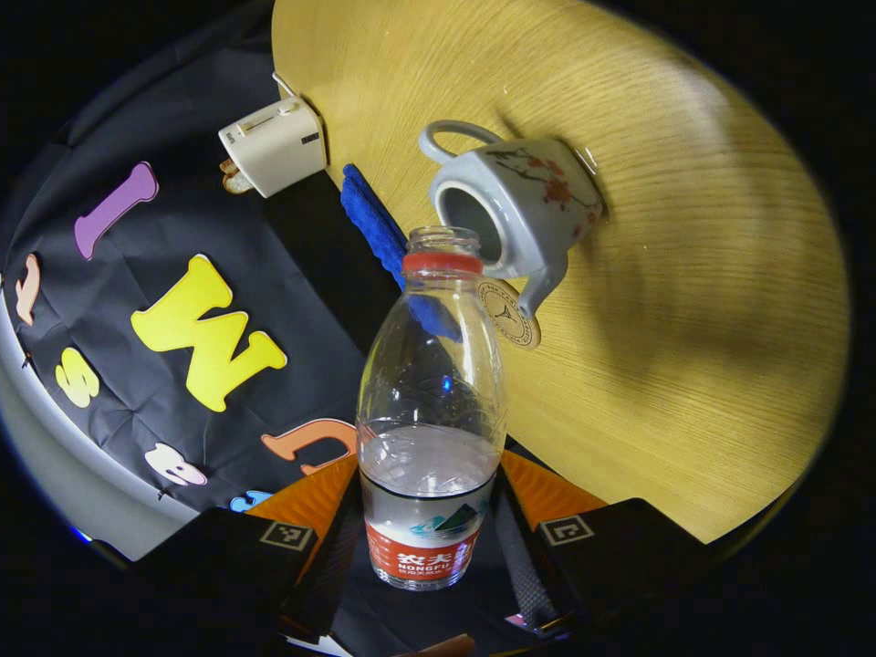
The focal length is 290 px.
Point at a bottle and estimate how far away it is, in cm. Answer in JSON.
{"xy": [432, 407], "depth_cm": 9.2}
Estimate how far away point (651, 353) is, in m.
0.160
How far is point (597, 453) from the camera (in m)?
0.324
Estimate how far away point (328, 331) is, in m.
0.614
